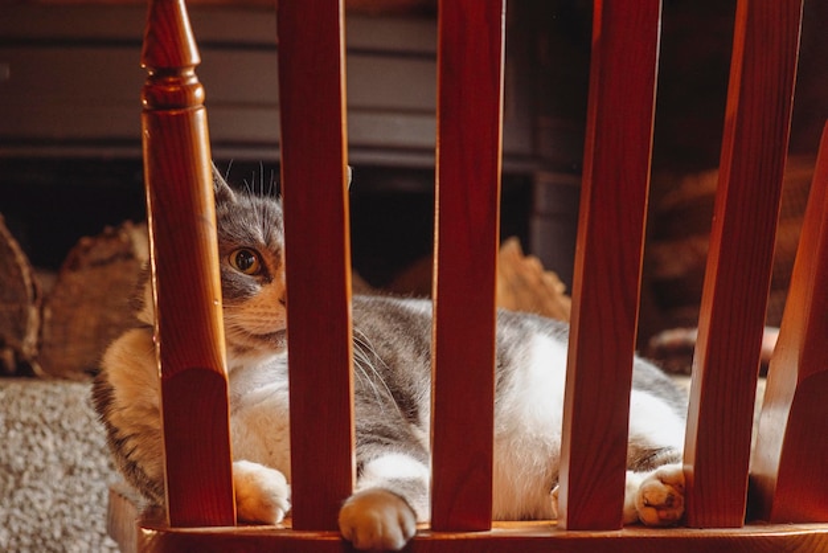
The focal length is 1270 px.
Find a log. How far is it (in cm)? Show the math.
Pixel: (91, 300)
Edge pixels: (54, 376), (128, 221)
Span in pixels = sqrt((128 - 54)**2 + (376 - 221)**2) = 172 px
Real span ~ 16.0 cm
Distance from the camera = focal length * real span / span in pixels = 1270 * 16.0 / 172 = 118.1 cm
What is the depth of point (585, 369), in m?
0.512
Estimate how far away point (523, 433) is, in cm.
71.3
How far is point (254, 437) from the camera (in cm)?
63.9
